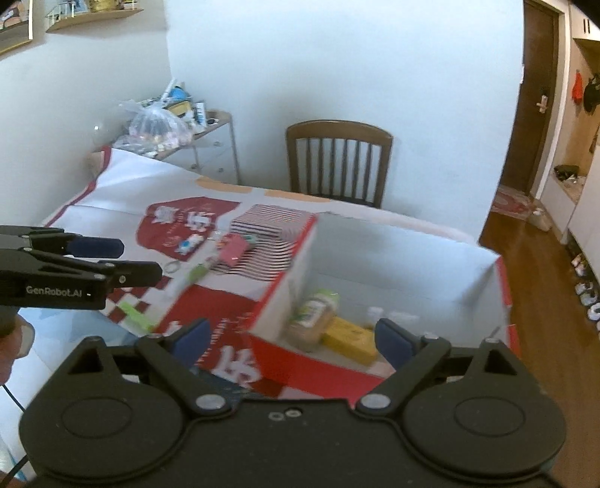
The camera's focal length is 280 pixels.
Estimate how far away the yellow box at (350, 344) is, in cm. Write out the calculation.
Real size ≈ 4.0 cm
Edges: (345, 356), (359, 326)
Size in pixels = √((359 − 345)² + (356 − 326)²) = 33 px
Distance = focal length × real size / size in pixels = 280 × 4.0 / 33 = 33.9 cm
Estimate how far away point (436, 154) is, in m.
1.022
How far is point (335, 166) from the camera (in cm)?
121.6
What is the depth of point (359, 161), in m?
1.168
